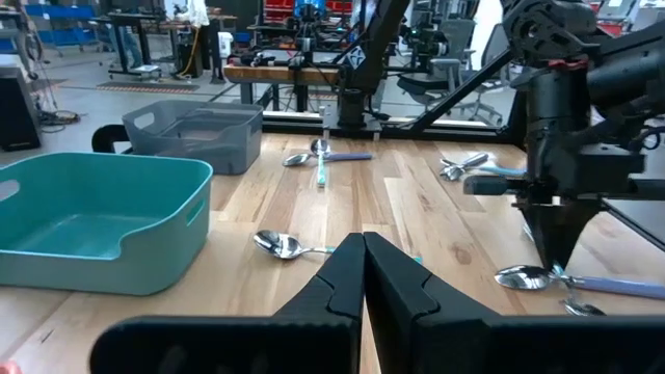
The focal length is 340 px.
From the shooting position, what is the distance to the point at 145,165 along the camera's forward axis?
0.384 m

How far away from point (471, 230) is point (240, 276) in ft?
0.921

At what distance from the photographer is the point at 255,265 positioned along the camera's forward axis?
0.344 metres

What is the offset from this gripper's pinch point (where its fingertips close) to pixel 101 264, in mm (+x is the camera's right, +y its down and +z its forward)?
(-204, 43, 168)

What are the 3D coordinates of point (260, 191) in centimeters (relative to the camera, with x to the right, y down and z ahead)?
(-10.7, 0.2, 48.7)

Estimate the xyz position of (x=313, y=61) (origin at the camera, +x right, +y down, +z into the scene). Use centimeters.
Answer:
(-11.8, -70.8, 185.5)

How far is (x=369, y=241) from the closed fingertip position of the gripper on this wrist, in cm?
1.3

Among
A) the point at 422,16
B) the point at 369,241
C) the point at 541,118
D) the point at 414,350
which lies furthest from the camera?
the point at 422,16

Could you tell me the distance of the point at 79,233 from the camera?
0.373m

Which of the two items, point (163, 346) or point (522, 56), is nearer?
point (163, 346)

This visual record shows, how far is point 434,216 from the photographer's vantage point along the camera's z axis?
448 mm

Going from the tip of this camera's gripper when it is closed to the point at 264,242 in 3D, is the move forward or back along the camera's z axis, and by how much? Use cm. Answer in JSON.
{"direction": "forward", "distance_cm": 24.3}

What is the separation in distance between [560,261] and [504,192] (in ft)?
0.293

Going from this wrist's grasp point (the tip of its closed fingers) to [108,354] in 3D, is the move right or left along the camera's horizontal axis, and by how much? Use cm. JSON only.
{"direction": "left", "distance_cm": 3.4}

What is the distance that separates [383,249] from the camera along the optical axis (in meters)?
0.090

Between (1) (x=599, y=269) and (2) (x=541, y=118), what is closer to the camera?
(2) (x=541, y=118)

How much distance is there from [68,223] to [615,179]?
56.0 cm

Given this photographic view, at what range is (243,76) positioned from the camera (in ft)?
5.478

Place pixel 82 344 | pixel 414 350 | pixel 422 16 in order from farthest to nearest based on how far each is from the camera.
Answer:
pixel 422 16
pixel 82 344
pixel 414 350

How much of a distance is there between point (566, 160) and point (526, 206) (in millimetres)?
62

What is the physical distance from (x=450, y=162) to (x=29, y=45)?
184.90 inches

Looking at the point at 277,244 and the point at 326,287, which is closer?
the point at 326,287

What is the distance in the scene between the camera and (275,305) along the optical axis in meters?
0.296

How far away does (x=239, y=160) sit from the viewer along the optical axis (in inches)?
20.70

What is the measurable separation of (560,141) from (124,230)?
0.471m

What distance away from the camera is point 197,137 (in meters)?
0.651

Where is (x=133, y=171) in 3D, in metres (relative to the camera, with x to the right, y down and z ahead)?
(-0.232, -0.021, 0.386)
